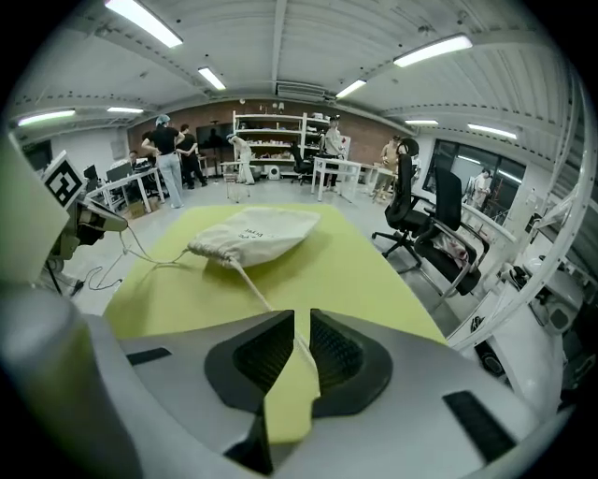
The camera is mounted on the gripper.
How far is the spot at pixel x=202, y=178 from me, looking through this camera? 3.12 m
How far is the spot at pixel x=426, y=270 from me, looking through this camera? 1.24 m
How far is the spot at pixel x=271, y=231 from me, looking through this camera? 0.36 m
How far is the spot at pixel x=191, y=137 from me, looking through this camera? 2.30 m
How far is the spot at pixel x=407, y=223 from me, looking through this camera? 1.11 m
